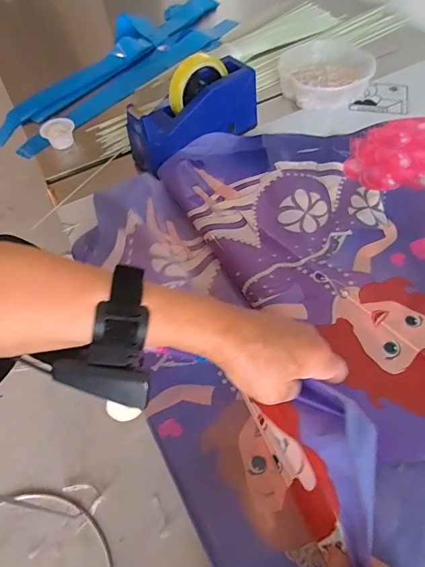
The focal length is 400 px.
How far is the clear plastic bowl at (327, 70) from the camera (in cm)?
70.2
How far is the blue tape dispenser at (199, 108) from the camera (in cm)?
59.8
